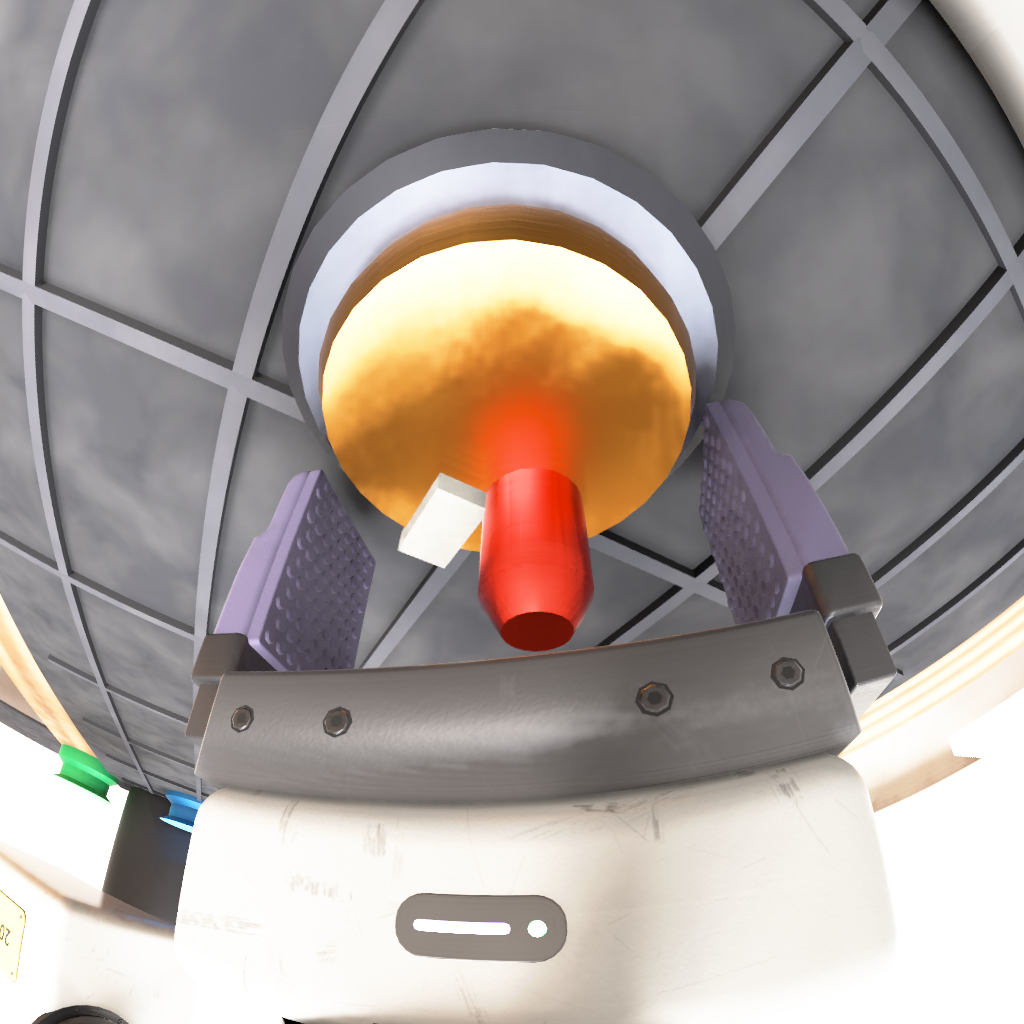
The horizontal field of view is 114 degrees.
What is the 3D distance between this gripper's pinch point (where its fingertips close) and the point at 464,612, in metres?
0.078

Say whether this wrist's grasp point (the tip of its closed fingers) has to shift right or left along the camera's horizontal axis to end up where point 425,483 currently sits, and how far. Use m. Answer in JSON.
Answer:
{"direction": "left", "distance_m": 0.020}

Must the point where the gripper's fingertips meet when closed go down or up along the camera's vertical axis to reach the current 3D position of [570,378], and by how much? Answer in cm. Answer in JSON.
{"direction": "up", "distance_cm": 1.9}

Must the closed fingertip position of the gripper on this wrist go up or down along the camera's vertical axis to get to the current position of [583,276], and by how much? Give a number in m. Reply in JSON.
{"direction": "up", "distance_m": 0.034}

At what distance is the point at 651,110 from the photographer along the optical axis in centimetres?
7.9

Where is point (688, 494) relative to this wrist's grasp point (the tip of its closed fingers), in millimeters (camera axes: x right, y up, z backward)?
(52, 0, -19)

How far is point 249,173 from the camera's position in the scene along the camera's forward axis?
0.086m

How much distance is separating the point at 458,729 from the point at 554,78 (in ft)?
0.377

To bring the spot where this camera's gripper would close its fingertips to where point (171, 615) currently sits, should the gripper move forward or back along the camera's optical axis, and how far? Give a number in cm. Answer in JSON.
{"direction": "forward", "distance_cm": 7.3}

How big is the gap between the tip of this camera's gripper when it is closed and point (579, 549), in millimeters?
41

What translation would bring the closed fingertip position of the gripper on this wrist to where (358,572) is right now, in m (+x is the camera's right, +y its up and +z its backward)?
(-0.044, -0.022, -0.005)

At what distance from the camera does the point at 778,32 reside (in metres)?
0.062

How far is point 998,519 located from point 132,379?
0.337 metres

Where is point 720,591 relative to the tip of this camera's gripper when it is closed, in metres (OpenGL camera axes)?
(0.075, -0.035, -0.046)

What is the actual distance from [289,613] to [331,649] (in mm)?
20

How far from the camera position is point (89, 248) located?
91 mm

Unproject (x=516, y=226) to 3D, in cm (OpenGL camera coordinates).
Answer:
(0.1, 4.7, -7.5)

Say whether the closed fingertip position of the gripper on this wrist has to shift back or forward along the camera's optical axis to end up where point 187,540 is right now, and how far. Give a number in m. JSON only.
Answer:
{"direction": "forward", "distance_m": 0.036}

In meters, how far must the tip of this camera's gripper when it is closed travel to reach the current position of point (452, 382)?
0.045

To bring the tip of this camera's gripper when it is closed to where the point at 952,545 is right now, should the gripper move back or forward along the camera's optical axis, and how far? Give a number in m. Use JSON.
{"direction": "forward", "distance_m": 0.037}
